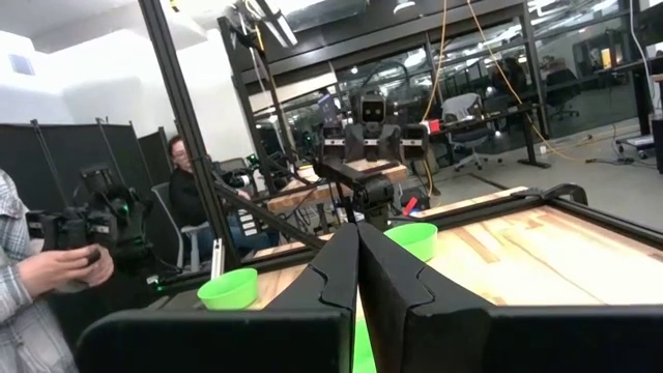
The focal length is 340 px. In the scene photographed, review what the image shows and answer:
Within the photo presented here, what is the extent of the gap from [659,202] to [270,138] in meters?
3.111

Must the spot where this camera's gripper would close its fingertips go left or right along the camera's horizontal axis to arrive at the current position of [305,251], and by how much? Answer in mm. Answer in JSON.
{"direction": "left", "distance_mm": 69}

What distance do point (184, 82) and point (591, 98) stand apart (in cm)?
431.6

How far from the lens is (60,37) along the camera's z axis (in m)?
3.346

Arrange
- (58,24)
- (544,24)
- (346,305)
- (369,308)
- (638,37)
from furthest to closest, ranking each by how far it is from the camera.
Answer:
(544,24) → (58,24) → (638,37) → (369,308) → (346,305)

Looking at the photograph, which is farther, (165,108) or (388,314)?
(165,108)

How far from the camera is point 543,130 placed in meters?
3.659

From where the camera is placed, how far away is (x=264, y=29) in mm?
3105

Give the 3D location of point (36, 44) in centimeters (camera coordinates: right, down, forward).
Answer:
(-294.1, -143.8, 335.4)

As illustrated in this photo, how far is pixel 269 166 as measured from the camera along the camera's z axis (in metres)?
2.265

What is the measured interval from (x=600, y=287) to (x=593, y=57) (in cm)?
427.9

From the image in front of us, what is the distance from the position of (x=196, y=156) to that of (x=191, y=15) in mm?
3401

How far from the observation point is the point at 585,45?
11.642 feet

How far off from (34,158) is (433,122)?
11.110 ft

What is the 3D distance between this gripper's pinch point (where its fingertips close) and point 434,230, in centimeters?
56.5

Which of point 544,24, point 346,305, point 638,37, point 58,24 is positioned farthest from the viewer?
point 544,24

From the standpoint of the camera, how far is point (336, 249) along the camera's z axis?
84 millimetres

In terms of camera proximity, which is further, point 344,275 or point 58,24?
point 58,24

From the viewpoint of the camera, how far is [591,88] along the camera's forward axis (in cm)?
359.5

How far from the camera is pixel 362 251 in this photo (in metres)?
0.091

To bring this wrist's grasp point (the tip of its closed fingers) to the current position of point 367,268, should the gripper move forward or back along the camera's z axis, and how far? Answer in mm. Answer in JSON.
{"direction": "back", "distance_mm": 21}

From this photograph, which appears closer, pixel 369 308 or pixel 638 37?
pixel 369 308

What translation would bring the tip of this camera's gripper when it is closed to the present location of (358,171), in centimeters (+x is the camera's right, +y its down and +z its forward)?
(5.6, -5.5, 66.9)

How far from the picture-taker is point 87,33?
10.961ft

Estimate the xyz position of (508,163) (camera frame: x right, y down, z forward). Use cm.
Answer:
(216.6, -29.3, 407.5)

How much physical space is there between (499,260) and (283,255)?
0.477 metres

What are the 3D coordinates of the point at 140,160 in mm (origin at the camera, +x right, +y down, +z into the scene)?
(-1822, -262, 3224)
